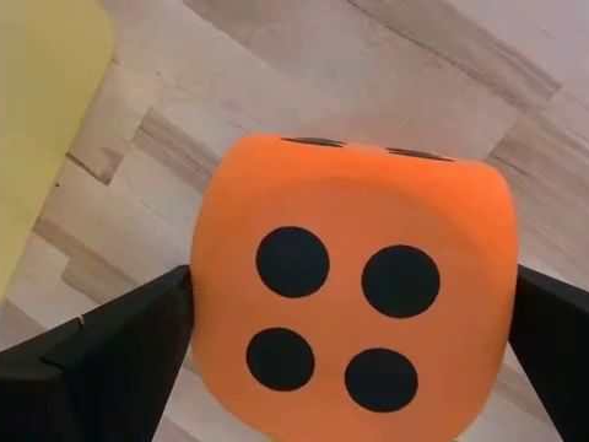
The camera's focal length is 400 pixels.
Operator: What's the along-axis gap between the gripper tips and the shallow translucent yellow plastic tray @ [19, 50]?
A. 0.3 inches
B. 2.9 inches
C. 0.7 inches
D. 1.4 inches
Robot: D. 1.4 inches
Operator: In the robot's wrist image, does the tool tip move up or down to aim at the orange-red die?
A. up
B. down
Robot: A. up
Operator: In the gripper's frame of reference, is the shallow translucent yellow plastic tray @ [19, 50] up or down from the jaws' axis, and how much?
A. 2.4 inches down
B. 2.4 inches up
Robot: B. 2.4 inches up
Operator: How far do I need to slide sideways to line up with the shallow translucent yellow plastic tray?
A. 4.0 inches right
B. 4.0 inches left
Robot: B. 4.0 inches left
